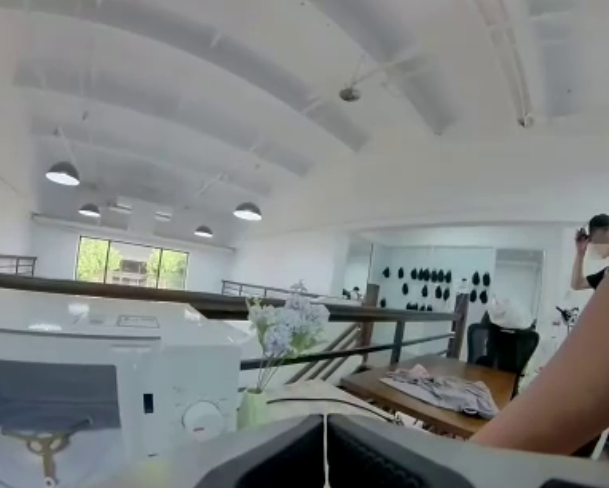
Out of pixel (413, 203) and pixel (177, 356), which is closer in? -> pixel (177, 356)
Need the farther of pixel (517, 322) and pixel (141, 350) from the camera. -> pixel (517, 322)
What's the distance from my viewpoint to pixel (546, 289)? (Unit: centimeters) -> 278.6 centimeters
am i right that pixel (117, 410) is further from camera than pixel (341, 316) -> no
